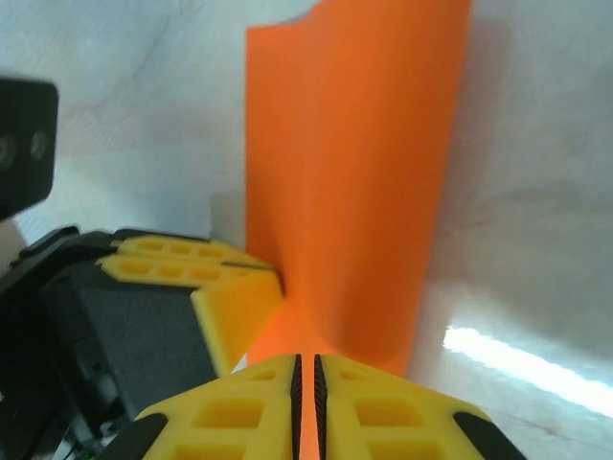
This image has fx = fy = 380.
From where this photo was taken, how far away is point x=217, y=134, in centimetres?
Approx. 15.7 centimetres.
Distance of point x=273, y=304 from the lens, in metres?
Approx. 0.147 metres.
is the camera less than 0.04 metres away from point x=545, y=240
Nope.
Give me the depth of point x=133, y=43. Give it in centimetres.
Approx. 18.1 centimetres.
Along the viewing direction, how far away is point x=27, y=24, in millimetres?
Approx. 262 millimetres.
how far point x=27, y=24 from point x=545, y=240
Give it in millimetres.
Approx. 339 millimetres.
